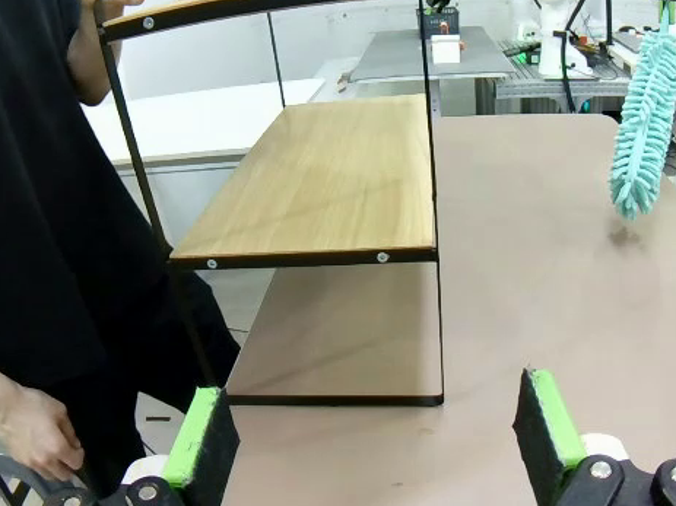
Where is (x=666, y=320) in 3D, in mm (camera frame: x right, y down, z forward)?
(344, 73, 478)

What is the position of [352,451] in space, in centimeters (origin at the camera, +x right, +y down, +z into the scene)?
(1.2, 16.0, 40.7)

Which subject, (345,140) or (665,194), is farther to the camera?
(665,194)

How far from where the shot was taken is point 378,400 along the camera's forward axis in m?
0.45

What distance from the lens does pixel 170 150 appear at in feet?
3.73

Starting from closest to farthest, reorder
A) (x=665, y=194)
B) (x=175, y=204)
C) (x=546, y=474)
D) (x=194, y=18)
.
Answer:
(x=546, y=474)
(x=194, y=18)
(x=665, y=194)
(x=175, y=204)

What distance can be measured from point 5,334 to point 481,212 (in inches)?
24.53

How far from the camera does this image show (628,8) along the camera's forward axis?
293.5 cm

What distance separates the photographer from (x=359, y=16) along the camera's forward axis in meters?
3.20

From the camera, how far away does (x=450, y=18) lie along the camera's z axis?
2110 mm

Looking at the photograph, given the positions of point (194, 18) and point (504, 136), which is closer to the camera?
point (194, 18)

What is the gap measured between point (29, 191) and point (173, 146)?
0.69 metres

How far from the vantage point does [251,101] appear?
140.8 cm

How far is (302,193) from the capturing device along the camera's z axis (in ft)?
1.49

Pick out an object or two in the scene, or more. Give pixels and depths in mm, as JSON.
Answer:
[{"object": "shelf", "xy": [317, 174], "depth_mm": 486}]

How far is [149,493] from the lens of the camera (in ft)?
0.32

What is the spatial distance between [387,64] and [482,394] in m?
1.81

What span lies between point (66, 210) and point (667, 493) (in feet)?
2.13
